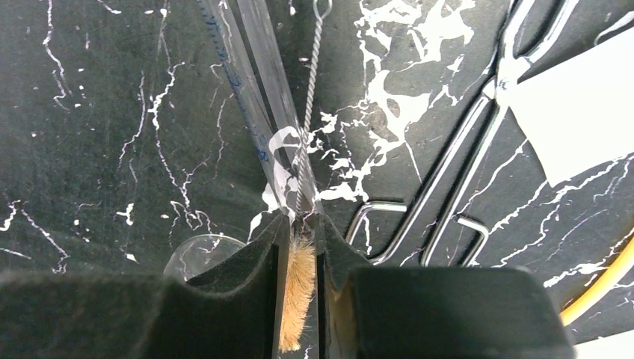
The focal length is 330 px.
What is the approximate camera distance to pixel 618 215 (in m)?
0.172

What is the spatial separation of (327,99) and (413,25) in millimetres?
43

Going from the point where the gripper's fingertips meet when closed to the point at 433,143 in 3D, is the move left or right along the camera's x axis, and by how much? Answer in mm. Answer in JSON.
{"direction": "right", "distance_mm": 61}

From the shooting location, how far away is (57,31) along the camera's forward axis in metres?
0.123

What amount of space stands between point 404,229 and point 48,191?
0.186 metres

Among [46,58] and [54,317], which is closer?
[54,317]

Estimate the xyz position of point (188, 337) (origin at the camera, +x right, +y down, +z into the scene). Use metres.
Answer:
(-0.016, 0.020, 0.041)

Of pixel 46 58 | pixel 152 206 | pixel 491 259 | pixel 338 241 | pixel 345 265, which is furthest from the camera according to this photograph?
pixel 491 259

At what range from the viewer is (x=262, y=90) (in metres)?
0.135

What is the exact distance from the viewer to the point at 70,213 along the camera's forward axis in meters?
0.174

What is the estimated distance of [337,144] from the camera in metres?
0.149

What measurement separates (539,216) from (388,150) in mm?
95

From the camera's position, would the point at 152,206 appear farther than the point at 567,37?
Yes

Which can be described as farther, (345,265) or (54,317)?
(345,265)

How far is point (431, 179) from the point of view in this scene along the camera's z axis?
158mm

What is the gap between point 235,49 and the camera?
0.413ft

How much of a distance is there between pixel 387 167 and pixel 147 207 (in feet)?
0.414

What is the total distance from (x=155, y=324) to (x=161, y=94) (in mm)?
126

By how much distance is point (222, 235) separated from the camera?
181 millimetres

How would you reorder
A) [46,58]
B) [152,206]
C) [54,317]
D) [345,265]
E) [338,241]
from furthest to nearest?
[152,206] → [46,58] → [338,241] → [345,265] → [54,317]

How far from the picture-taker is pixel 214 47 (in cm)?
12.6

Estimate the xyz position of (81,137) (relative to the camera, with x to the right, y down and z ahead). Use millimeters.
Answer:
(-109, -21, 148)

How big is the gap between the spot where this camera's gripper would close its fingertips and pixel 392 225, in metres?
0.056

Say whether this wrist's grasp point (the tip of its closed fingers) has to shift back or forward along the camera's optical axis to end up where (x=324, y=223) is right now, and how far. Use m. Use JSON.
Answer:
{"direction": "back", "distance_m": 0.022}

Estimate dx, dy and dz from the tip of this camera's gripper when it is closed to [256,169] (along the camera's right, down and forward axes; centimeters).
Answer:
(-2.2, -2.4, 0.8)

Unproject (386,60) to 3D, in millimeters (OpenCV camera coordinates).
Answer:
(27, -49, 128)

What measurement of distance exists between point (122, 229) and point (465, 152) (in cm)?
18.5
